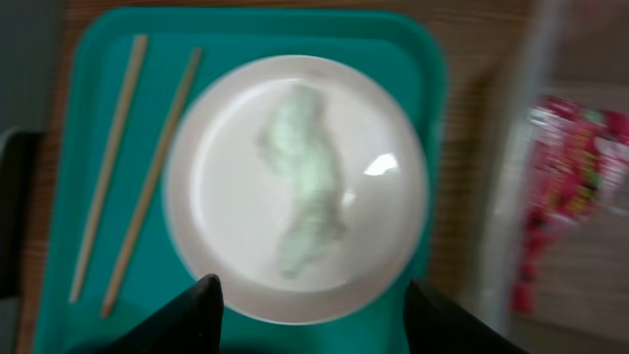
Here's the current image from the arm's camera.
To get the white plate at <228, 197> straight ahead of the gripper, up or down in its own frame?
down
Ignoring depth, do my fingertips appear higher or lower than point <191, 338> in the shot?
higher
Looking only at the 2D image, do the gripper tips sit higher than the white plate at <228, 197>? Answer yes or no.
no
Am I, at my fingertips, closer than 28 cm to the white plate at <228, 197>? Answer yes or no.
yes
